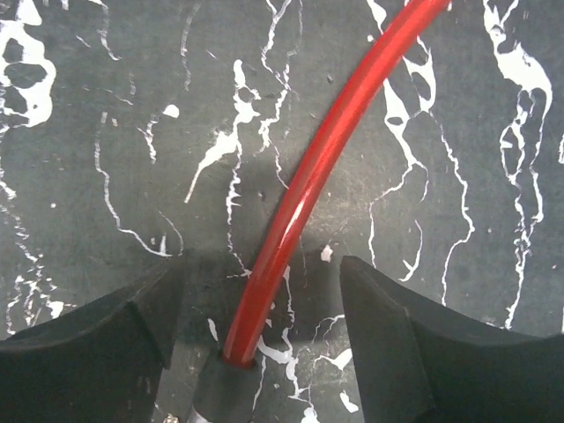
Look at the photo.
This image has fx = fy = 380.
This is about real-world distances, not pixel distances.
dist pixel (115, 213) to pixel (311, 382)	11.3cm
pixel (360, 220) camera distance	17.0cm
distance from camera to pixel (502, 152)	17.7cm
